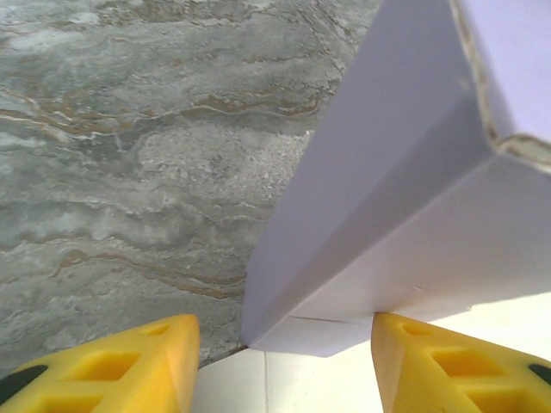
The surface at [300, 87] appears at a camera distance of 240mm.
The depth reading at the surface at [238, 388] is 140mm.
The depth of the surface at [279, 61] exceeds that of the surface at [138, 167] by 72mm.
